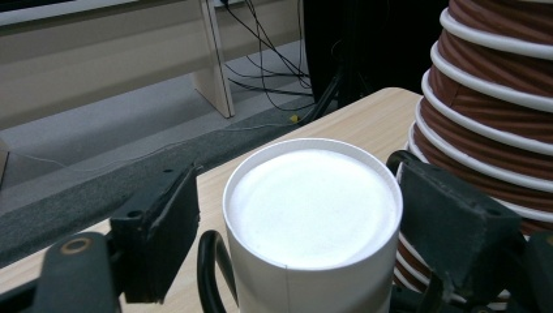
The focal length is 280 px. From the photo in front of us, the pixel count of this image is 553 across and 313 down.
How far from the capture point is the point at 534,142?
0.298ft

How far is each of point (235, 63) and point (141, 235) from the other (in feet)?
7.225

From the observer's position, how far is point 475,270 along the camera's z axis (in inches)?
2.63

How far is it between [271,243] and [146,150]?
5.098 ft

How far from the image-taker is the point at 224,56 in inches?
56.81

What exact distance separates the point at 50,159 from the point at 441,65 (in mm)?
1856

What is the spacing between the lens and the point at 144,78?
4.240 ft

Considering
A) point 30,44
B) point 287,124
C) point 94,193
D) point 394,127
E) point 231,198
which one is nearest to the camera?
point 231,198

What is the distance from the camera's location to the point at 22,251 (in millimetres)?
1053

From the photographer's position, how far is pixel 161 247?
2.79 inches

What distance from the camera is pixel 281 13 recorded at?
1462 mm

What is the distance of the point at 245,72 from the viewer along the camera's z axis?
205.2cm

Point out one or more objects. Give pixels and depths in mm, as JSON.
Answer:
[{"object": "top white cup", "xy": [313, 215], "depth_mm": 80}]

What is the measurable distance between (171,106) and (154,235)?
1896 mm

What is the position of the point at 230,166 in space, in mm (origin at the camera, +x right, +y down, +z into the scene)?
(-55, 11, 338)

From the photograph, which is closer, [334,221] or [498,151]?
[334,221]

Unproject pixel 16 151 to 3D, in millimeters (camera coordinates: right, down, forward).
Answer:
(-1440, -29, 1555)

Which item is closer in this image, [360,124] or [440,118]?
[440,118]
